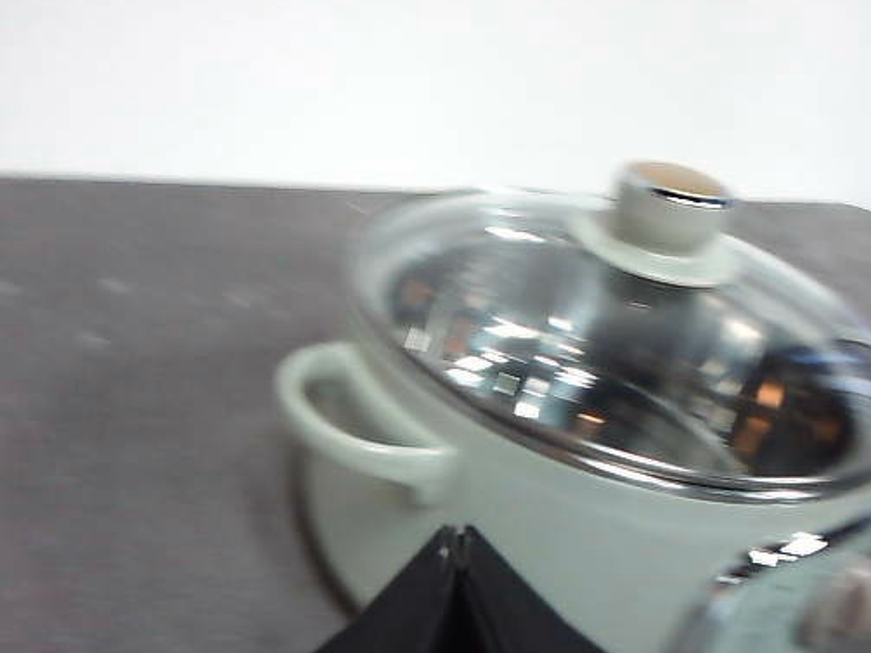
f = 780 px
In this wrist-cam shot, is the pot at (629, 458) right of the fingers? yes
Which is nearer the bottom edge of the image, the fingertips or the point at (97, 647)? The point at (97, 647) is closer to the bottom edge than the fingertips.
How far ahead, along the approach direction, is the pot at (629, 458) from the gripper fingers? Estimated 4.0 inches.
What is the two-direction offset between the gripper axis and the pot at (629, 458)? Go 2.1 inches right and 1.2 inches down.
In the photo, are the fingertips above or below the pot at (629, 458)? In the photo, the fingertips are below the pot at (629, 458).
